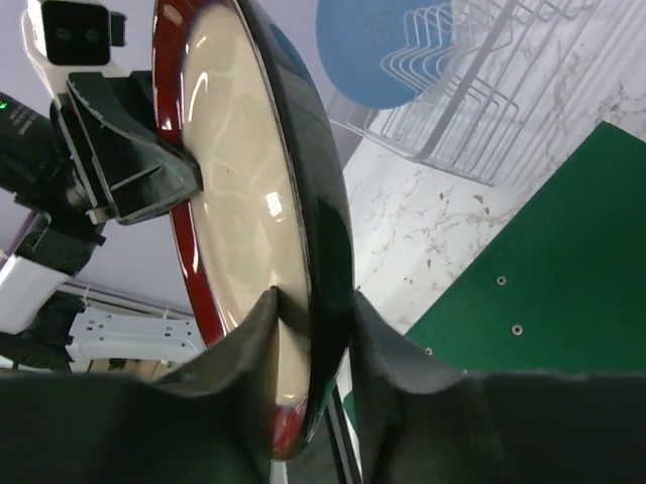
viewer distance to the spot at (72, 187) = 32 cm
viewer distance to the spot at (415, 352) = 9 cm
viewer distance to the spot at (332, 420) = 52 cm
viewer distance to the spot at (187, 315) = 93 cm
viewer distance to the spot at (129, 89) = 28 cm
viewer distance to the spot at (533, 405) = 3 cm
